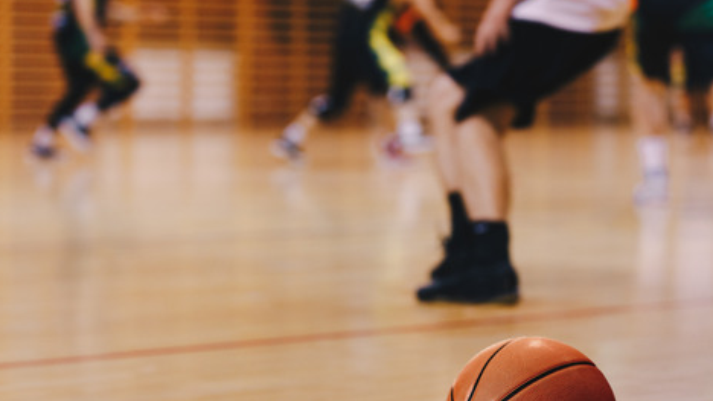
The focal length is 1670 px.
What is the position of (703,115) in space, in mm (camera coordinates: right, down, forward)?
(4968, -1222, 24000)

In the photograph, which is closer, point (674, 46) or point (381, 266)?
point (381, 266)

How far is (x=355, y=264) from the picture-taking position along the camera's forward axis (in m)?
7.16

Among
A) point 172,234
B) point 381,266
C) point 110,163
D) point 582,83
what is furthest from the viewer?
point 582,83

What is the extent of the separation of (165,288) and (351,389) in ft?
7.18

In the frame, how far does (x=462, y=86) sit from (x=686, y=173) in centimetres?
787

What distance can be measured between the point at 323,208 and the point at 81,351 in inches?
204

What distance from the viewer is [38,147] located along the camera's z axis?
46.5 ft

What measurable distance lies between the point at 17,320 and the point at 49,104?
1539cm

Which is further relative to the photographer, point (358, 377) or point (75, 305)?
point (75, 305)

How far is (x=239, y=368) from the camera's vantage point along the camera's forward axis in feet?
15.0

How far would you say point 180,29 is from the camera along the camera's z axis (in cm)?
2143

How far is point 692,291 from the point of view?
6212 mm

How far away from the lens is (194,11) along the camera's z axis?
21513 mm

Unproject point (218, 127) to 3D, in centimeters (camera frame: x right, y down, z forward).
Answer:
(-177, -94, 2143)

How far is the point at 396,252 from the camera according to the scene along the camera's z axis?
764 centimetres

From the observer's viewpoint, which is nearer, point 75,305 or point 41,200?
point 75,305

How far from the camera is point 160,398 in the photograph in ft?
13.4

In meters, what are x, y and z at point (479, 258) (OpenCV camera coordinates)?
(0.43, 0.20, 5.83)

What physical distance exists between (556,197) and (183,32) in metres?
11.2

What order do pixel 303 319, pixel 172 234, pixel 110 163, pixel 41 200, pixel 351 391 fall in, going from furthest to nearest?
pixel 110 163 → pixel 41 200 → pixel 172 234 → pixel 303 319 → pixel 351 391

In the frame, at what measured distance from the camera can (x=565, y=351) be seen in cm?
307

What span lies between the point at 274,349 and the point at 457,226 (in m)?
1.33
